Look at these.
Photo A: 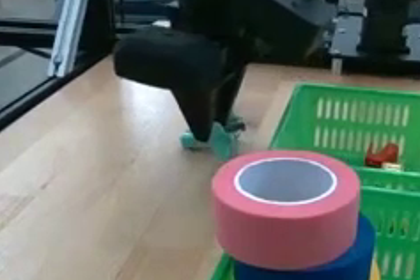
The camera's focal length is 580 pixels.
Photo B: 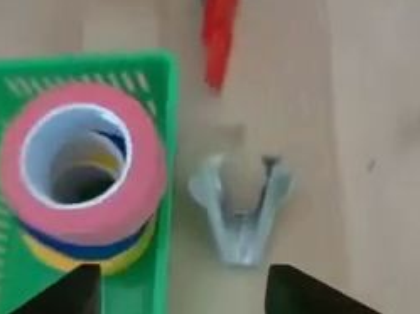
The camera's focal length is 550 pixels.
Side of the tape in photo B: left.
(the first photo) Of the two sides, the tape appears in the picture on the right.
